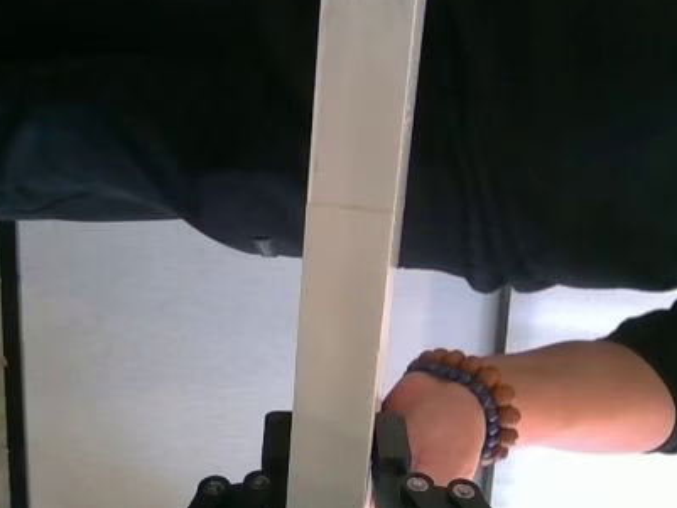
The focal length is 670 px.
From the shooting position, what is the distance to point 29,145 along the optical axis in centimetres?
54.6

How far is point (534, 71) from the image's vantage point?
47.7 centimetres

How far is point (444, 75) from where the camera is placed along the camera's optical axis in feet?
1.640

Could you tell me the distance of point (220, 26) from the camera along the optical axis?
52.6cm

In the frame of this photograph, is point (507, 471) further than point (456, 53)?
Yes

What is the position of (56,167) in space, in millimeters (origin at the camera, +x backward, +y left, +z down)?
(-555, 243, -74)

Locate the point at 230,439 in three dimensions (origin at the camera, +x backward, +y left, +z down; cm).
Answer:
(-130.0, 21.4, 36.6)

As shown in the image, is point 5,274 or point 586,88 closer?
point 586,88

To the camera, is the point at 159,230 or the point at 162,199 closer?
the point at 162,199

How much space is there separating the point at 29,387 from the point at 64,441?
0.439ft

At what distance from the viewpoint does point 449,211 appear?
21.07 inches

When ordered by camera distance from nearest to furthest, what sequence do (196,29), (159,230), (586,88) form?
1. (586,88)
2. (196,29)
3. (159,230)

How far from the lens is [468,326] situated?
1229 mm

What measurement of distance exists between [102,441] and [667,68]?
1228mm

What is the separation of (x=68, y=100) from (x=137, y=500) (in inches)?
41.35

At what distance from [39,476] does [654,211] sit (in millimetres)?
1321

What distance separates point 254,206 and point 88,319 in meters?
0.876

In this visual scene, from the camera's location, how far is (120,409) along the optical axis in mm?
1308

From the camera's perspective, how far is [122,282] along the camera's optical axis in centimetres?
126.1

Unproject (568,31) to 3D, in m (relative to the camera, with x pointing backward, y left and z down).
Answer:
(-0.469, -0.157, -0.153)

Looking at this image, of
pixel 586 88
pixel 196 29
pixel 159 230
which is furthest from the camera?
pixel 159 230

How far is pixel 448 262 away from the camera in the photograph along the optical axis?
58.3 cm

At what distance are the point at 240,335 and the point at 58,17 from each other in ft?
2.593
